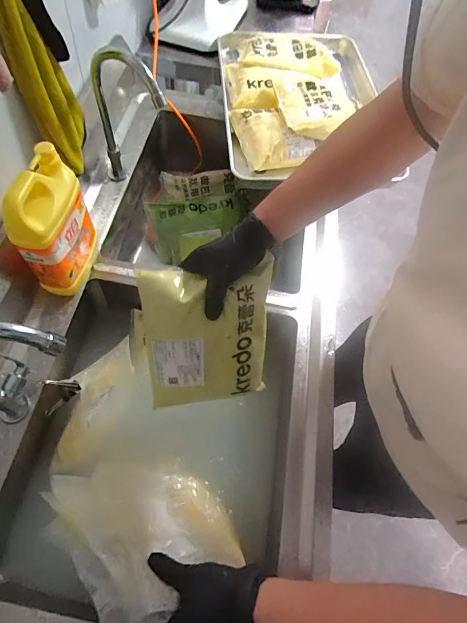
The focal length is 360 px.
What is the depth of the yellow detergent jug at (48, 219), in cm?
57.8
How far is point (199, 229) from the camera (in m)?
0.914
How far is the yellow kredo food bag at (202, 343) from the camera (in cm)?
54.5
